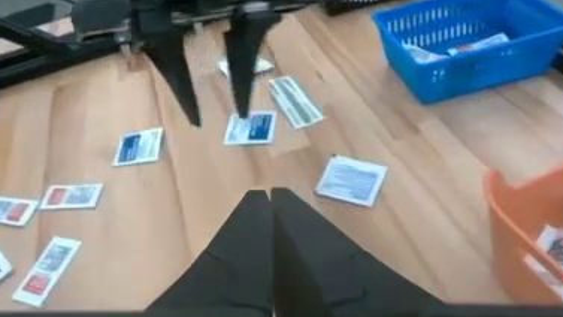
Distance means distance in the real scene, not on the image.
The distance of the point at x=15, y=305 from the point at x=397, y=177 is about 33.6 centimeters.
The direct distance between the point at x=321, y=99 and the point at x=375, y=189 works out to 13.9 centimeters.
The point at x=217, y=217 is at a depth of 42.1 centimeters.
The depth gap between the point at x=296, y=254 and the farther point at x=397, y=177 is 34.8 centimeters.
